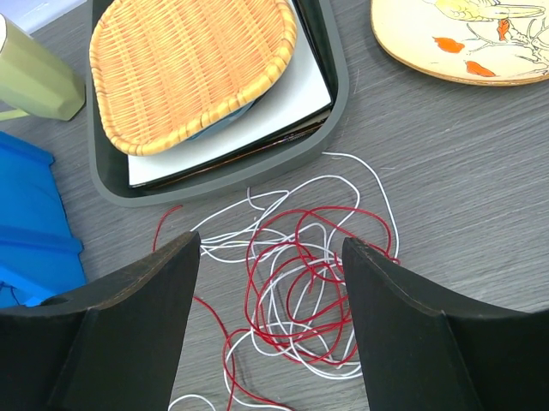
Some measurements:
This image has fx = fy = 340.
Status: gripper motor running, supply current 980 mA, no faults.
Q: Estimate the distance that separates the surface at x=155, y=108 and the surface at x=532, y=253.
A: 33.4 cm or so.
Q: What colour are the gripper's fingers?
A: The gripper's fingers are black.
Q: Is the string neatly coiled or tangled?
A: The string is lying in a loose tangle.
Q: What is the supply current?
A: 980 mA
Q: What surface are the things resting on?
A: They are on a grey surface with a wood-grain pattern.
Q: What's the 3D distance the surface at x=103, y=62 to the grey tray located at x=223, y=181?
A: Close to 19.5 cm.
